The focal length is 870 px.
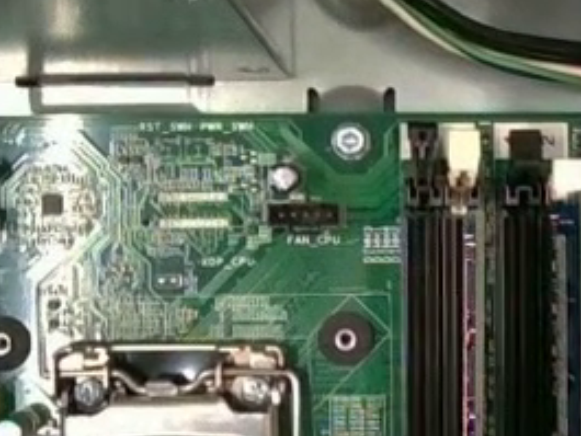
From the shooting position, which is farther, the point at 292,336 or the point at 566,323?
the point at 292,336

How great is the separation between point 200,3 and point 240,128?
0.214 feet

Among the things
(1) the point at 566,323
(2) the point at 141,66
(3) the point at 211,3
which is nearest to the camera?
(3) the point at 211,3

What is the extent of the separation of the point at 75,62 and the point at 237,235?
49 millimetres

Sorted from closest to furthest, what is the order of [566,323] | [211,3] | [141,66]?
1. [211,3]
2. [566,323]
3. [141,66]

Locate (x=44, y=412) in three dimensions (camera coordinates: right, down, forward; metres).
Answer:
(-0.053, 0.043, 0.198)

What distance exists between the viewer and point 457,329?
0.18m

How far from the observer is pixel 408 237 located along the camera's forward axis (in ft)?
0.61

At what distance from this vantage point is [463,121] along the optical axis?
0.608 ft

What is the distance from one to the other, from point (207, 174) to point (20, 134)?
0.136 ft

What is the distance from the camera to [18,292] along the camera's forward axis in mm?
200

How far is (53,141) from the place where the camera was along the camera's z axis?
0.655 ft

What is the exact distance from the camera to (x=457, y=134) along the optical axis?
0.590ft

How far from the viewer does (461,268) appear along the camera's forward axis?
177 millimetres

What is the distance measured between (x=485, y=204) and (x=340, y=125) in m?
0.04

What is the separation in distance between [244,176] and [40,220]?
0.04 metres

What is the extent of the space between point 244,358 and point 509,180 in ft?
0.23

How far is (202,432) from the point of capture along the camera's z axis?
19.0 centimetres

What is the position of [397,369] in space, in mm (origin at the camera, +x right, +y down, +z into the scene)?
(24, 33, 190)

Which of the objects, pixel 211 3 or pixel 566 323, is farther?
pixel 566 323

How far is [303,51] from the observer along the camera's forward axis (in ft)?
0.67

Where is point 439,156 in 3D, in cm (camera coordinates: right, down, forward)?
(3.2, -1.3, 18.4)

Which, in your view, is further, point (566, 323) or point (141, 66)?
point (141, 66)
